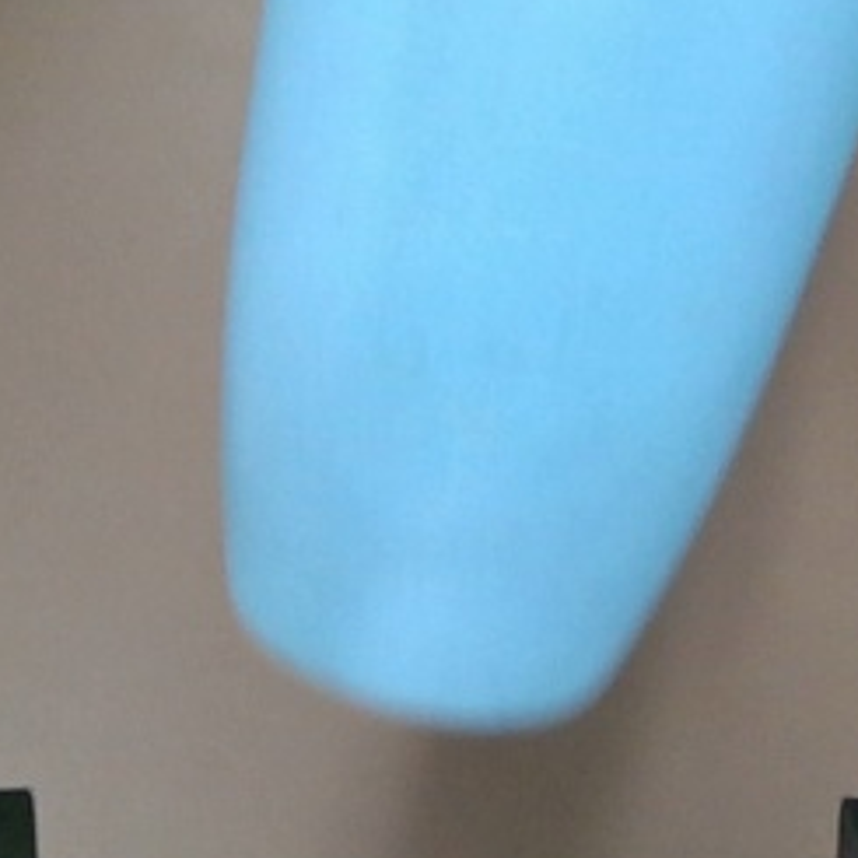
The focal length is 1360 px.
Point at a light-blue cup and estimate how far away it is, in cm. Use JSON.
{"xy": [583, 22], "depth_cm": 19.2}
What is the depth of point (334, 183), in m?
0.210
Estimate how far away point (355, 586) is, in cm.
22.4
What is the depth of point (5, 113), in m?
0.638
